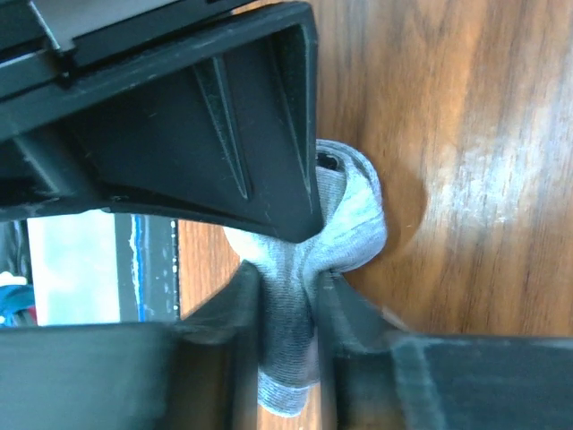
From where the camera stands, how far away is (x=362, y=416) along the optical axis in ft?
0.199

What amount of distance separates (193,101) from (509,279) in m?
0.106

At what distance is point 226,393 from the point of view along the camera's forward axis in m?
0.061

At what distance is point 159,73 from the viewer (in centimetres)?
6.6

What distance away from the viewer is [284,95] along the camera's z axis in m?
0.096

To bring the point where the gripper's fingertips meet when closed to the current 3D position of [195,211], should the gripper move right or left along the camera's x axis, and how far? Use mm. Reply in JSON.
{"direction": "left", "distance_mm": 26}

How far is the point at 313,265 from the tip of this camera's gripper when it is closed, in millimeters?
25

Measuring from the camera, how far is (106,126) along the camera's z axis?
0.077 metres

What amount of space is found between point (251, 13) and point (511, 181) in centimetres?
8.8

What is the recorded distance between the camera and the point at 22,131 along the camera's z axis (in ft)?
0.195

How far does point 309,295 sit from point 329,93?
3.35 inches

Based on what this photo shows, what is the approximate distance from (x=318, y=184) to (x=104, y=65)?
7.7cm

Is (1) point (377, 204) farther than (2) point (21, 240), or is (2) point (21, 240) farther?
(2) point (21, 240)

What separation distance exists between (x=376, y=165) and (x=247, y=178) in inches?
2.33

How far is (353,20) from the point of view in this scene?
139mm

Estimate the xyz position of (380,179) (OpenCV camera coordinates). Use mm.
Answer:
(34, -16, 138)

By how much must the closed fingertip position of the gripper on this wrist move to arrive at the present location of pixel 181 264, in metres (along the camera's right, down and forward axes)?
(-0.083, 0.015, 0.113)

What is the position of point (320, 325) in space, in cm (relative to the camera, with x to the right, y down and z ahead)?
(0.9, 3.4, 11.4)

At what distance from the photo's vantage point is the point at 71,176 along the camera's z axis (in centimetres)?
7.2

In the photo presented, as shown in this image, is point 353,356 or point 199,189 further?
point 199,189

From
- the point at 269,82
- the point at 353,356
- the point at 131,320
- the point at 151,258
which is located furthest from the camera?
the point at 131,320

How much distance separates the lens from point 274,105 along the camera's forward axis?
0.316 ft

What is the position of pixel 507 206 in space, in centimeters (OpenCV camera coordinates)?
(6.6, -0.4, 10.7)

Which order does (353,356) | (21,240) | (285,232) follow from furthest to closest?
(21,240), (285,232), (353,356)

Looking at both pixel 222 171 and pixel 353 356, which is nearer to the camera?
pixel 353 356

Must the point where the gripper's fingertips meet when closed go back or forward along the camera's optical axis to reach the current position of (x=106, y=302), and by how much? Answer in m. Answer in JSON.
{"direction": "forward", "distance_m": 0.236}

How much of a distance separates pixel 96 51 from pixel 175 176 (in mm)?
34
